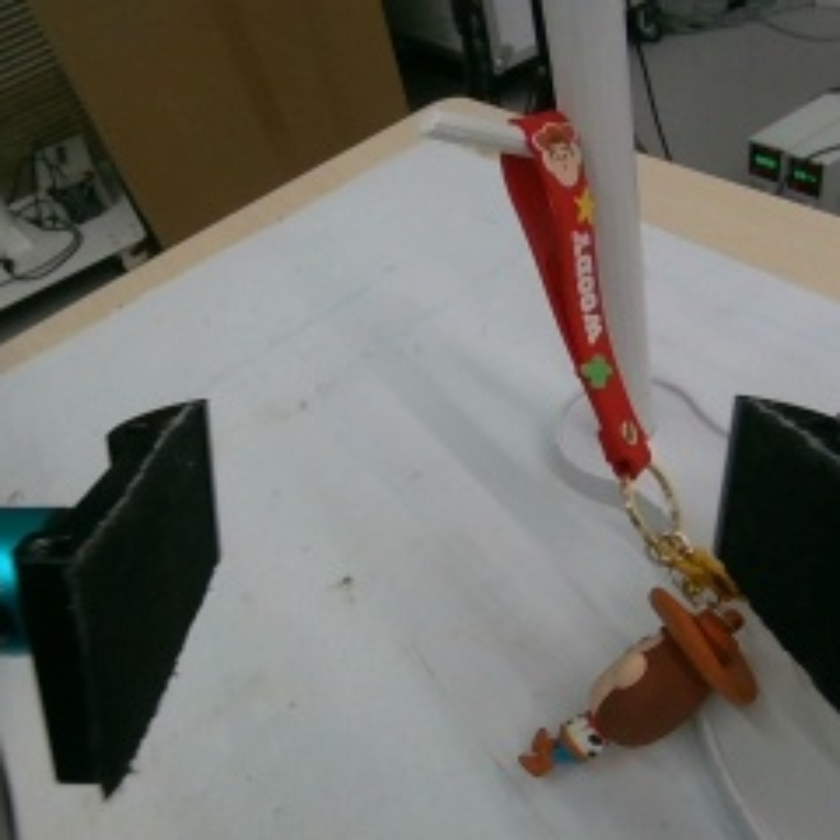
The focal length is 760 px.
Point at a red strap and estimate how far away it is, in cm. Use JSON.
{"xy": [544, 180], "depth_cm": 21.1}
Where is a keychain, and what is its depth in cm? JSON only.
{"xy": [684, 663], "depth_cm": 20.7}
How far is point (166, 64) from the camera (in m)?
1.711
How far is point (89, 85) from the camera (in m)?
1.724
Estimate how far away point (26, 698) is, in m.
0.307
